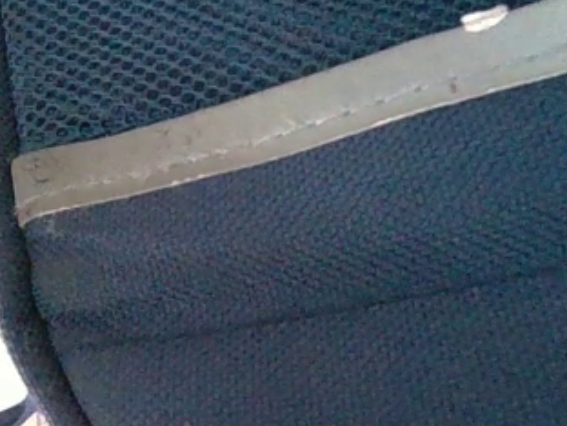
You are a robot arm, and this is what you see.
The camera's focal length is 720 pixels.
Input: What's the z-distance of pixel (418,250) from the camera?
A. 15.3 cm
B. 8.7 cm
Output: B.
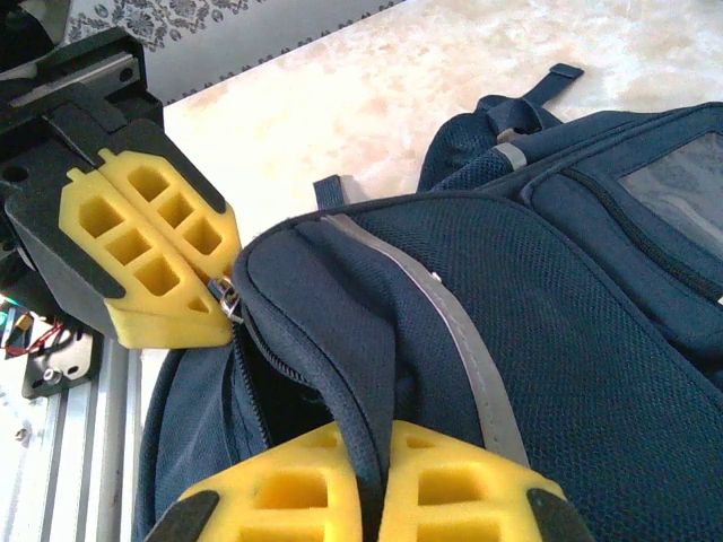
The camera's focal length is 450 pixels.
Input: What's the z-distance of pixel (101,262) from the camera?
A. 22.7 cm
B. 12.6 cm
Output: B.
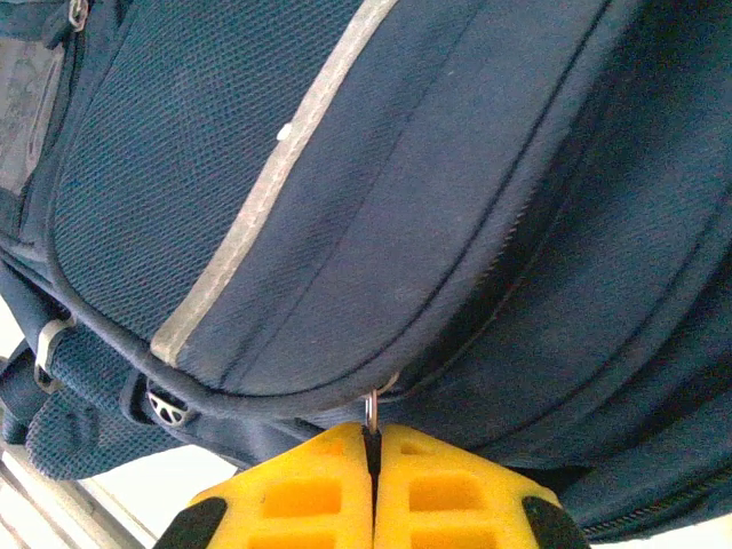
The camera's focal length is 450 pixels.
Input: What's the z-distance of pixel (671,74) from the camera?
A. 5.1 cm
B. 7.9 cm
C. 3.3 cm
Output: B.
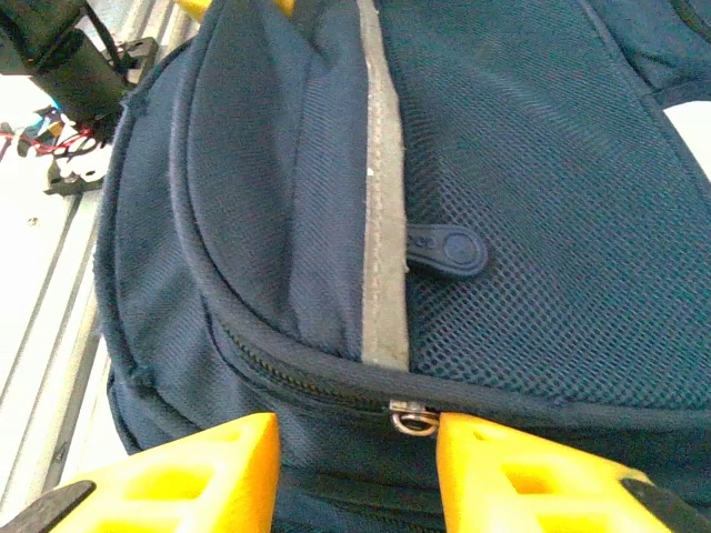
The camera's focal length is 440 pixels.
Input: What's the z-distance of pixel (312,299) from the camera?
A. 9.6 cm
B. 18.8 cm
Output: A.
